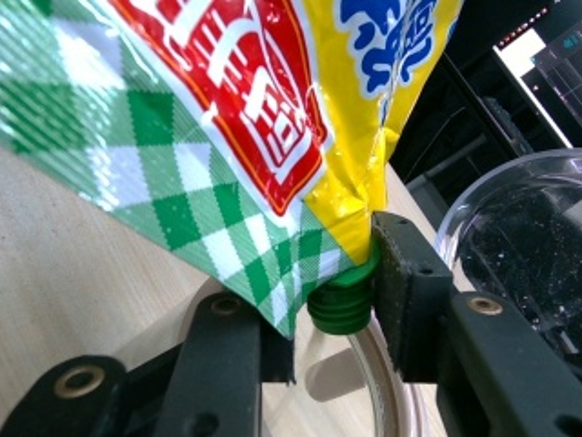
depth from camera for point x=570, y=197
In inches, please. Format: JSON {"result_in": 5.2}
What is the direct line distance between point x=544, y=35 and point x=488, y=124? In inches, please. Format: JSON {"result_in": 27.0}
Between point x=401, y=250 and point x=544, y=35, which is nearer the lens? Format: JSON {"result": "point x=401, y=250"}
